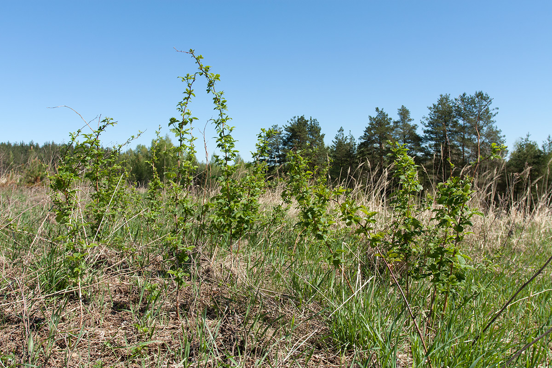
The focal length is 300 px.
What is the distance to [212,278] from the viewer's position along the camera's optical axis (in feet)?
7.69

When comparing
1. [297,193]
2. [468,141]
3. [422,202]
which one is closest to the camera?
[297,193]

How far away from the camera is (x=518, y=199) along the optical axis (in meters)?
5.77

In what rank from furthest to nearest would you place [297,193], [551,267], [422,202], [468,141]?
[468,141]
[422,202]
[551,267]
[297,193]

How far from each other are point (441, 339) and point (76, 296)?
2.33m

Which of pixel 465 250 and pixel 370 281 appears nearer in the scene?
pixel 370 281

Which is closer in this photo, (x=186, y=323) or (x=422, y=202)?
(x=186, y=323)

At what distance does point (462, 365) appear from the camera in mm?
1549

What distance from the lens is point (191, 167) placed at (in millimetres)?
2344

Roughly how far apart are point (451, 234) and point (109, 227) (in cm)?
319

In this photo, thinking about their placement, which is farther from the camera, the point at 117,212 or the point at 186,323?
the point at 117,212

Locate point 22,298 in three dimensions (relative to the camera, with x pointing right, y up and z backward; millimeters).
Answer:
(-1572, -708, -1890)

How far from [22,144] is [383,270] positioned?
2089 inches

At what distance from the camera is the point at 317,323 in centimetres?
192

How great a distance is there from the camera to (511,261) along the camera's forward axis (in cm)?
335

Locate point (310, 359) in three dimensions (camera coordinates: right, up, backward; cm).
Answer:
(19, -96, -166)

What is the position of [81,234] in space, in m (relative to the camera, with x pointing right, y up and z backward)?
(-1.71, -0.45, -2.68)

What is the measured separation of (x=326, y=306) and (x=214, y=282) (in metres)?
0.87

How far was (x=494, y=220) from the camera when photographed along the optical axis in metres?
3.53

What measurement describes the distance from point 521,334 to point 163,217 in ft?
12.4

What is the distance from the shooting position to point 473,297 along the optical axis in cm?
224

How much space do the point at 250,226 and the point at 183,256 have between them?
75cm

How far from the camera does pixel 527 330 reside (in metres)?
1.97
